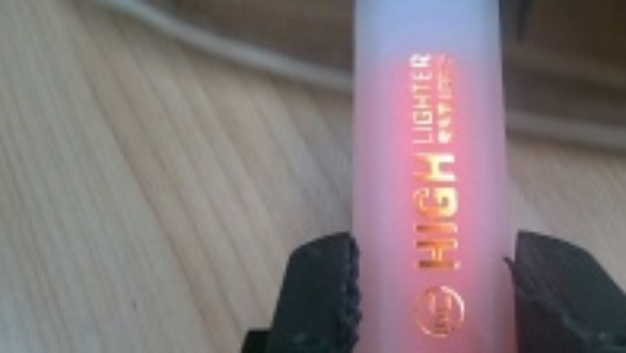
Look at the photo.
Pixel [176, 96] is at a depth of 171 millimeters.
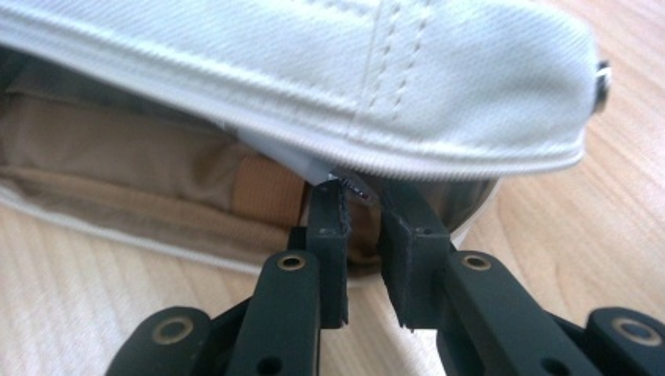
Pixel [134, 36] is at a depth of 72 millimeters.
